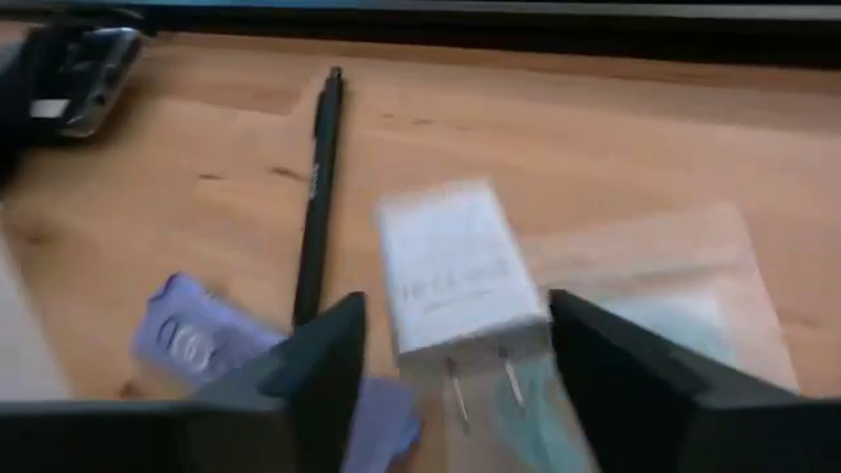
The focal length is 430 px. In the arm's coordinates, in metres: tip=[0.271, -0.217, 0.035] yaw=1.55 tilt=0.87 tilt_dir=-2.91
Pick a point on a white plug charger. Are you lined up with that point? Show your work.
White plug charger: pixel (447, 263)
Where the gripper would land if lowered vertically: (488, 349)
Gap right in the image: about -0.002 m
Gap up in the image: about 0.011 m
Image right, in the arm's axes = (cos(yaw), sin(yaw)) = (cos(1.55), sin(1.55)) = (0.021, 1.000)
Image up, in the arm's axes = (-sin(yaw), cos(yaw)) = (-1.000, 0.021)
Move = gap right * image right + gap up * image up = -0.002 * (0.021, 1.000) + 0.011 * (-1.000, 0.021) = (-0.011, -0.002) m
New position = tip + move = (0.271, -0.217) + (-0.011, -0.002) = (0.260, -0.219) m
Distance to move = sqrt((-0.011)^2 + (-0.002)^2) = 0.011 m
Lined up (within 0.02 m)? 0.011 < 0.02, so yes
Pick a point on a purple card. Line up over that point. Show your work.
Purple card: pixel (197, 339)
Where the gripper would land if lowered vertically: (488, 349)
Gap right in the image: about -0.118 m
Gap up in the image: about 0.009 m
Image right, in the arm's axes = (cos(yaw), sin(yaw)) = (cos(1.55), sin(1.55)) = (0.021, 1.000)
Image up, in the arm's axes = (-sin(yaw), cos(yaw)) = (-1.000, 0.021)
Move = gap right * image right + gap up * image up = -0.118 * (0.021, 1.000) + 0.009 * (-1.000, 0.021) = (-0.011, -0.118) m
New position = tip + move = (0.271, -0.217) + (-0.011, -0.118) = (0.260, -0.335) m
Distance to move = sqrt((-0.011)^2 + (-0.118)^2) = 0.119 m
Lined up before the move (within 0.02 m)? 0.119 >= 0.02, so no
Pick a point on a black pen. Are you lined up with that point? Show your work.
Black pen: pixel (318, 184)
Where the gripper would land if lowered vertically: (488, 349)
Gap right in the image: about -0.072 m
Gap up in the image: about 0.078 m
Image right, in the arm's axes = (cos(yaw), sin(yaw)) = (cos(1.55), sin(1.55)) = (0.021, 1.000)
Image up, in the arm's axes = (-sin(yaw), cos(yaw)) = (-1.000, 0.021)
Move = gap right * image right + gap up * image up = -0.072 * (0.021, 1.000) + 0.078 * (-1.000, 0.021) = (-0.080, -0.070) m
New position = tip + move = (0.271, -0.217) + (-0.080, -0.070) = (0.191, -0.287) m
Distance to move = sqrt((-0.080)^2 + (-0.070)^2) = 0.106 m
Lined up (within 0.02 m)? 0.106 >= 0.02, so no
